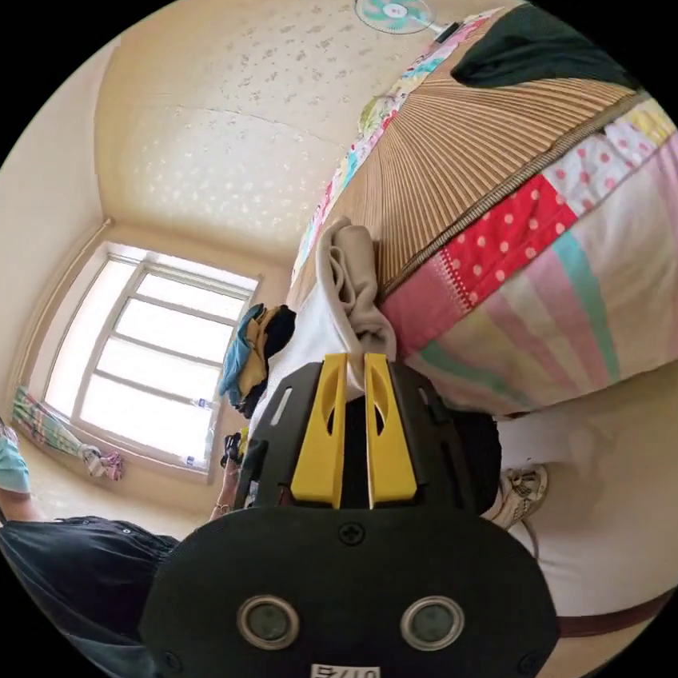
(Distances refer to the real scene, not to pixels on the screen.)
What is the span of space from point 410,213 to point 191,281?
2.543 m

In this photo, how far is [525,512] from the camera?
0.317m

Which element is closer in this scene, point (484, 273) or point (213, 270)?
point (484, 273)

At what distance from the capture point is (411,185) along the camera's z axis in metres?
0.290

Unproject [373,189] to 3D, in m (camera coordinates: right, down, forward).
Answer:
(0.081, -0.375, 0.487)

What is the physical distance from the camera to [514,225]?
12.3cm

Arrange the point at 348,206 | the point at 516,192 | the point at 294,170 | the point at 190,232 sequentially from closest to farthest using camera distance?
the point at 516,192, the point at 348,206, the point at 294,170, the point at 190,232

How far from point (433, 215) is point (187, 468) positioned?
2007mm

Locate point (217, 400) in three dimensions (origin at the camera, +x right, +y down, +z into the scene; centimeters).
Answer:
(-101.7, 48.4, 165.0)

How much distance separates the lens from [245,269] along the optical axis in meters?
2.176

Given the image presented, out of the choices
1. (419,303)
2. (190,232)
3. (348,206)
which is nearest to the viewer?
(419,303)

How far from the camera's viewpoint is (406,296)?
0.736ft

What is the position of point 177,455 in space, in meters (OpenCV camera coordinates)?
(-1.295, 0.873, 1.337)

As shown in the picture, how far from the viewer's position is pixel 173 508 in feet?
3.432

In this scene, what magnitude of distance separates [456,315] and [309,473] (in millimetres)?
175

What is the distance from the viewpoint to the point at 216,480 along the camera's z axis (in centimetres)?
132.2

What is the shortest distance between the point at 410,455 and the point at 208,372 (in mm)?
2114

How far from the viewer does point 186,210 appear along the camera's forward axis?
1.729 metres

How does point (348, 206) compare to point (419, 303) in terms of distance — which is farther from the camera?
point (348, 206)

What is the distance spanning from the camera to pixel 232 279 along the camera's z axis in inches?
85.81

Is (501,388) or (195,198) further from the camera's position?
(195,198)

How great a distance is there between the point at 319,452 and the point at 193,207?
253.4cm

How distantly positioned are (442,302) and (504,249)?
0.237 ft
